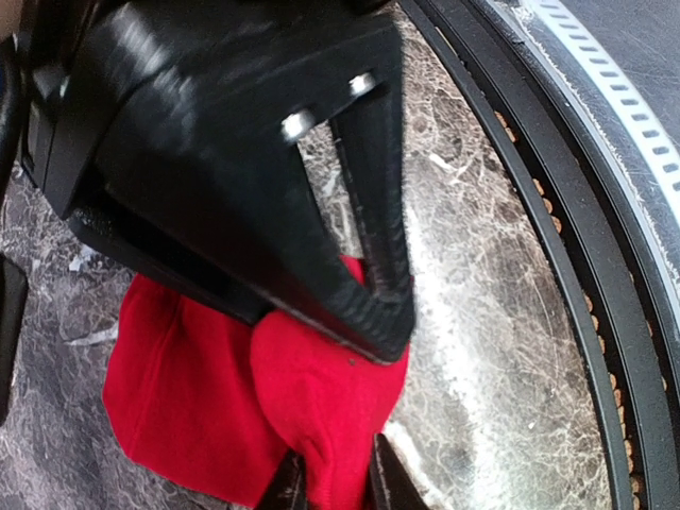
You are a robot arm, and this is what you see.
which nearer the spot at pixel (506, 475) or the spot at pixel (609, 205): the spot at pixel (506, 475)
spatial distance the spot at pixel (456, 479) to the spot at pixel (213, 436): 3.0 inches
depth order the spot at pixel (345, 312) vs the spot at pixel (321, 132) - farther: the spot at pixel (321, 132)
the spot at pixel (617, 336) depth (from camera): 4.2 inches
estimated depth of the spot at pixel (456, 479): 3.7 inches
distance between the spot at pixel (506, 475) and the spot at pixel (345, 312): 3.3 inches
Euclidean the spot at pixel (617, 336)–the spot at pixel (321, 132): 5.6 inches
